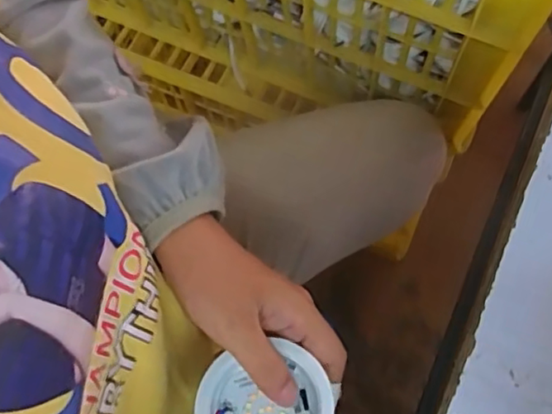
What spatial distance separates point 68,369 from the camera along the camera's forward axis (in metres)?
0.24

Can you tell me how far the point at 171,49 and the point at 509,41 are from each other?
19.43 inches

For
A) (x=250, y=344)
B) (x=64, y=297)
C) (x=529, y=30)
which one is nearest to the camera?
(x=64, y=297)

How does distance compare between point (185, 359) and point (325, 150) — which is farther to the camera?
point (325, 150)

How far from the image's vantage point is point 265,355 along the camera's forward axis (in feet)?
1.03

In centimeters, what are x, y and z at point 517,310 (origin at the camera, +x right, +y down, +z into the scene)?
(14.1, 6.0, 32.5)

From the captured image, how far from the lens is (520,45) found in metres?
0.48

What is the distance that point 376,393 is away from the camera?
1043 mm

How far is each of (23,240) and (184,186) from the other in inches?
4.56

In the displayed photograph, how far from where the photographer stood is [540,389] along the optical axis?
0.31 meters

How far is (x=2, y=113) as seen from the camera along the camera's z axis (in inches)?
8.86

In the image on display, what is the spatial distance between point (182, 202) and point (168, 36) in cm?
55.1

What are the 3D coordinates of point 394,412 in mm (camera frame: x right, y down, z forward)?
(211, 360, 1012)

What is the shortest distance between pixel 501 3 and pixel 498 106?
32.89 inches

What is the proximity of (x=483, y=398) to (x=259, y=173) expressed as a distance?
306 millimetres

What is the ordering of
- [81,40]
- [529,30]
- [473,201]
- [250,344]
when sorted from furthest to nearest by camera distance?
[473,201], [529,30], [81,40], [250,344]

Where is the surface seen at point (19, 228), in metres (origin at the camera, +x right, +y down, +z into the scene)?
(-0.092, 0.007, 0.220)

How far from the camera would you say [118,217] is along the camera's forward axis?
0.28 meters

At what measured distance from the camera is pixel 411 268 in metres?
1.18

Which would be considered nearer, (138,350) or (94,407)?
(94,407)

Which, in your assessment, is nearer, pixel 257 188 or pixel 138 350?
pixel 138 350

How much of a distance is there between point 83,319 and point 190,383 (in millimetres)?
143

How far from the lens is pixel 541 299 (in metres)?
0.33
